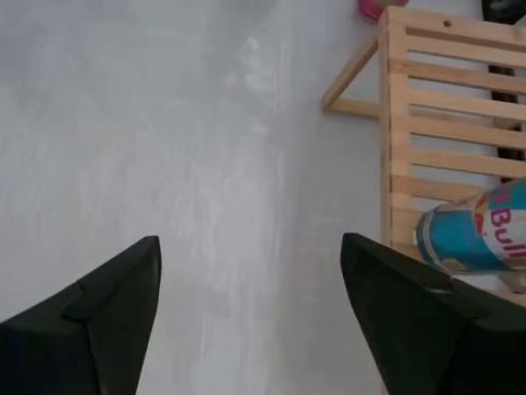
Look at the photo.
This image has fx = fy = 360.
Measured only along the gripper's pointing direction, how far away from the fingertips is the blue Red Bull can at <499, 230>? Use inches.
Roughly 3.1 in.
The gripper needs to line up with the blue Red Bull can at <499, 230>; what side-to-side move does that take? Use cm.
For the blue Red Bull can at <499, 230>: 14.2 cm to the right.
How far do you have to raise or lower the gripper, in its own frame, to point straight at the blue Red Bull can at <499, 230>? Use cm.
In the gripper's own frame, the vertical correction needed to align with the blue Red Bull can at <499, 230> is 2.8 cm down.
